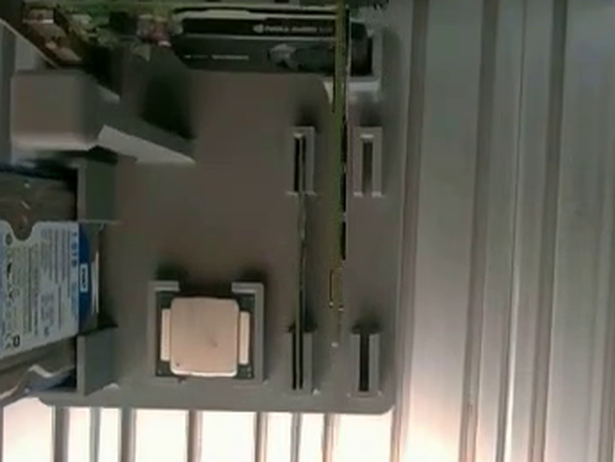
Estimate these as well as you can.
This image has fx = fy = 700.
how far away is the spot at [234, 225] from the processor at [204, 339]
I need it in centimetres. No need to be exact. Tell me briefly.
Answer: About 7 cm.
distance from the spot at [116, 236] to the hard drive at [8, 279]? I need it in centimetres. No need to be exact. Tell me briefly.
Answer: Around 10 cm, point to point.
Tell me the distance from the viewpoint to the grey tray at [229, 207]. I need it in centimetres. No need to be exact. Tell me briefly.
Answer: Estimated at 40 cm.
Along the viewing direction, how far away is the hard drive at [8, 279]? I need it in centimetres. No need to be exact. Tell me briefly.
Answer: Estimated at 32 cm.
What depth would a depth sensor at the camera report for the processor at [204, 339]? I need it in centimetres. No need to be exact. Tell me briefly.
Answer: Roughly 39 cm from the viewpoint.
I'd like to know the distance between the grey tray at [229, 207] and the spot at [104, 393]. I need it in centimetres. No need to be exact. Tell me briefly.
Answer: About 13 cm apart.
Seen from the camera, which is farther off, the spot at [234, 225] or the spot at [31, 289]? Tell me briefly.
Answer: The spot at [234, 225] is deeper.
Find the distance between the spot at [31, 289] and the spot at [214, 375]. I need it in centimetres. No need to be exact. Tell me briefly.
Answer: Around 12 cm, point to point.
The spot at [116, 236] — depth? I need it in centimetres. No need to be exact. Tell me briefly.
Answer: It's 41 cm away.
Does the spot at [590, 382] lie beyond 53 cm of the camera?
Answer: No
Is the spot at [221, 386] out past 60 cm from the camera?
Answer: No
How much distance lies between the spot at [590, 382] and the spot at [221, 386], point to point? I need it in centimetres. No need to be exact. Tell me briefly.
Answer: It's about 21 cm.
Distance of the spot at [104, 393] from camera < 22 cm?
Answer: No
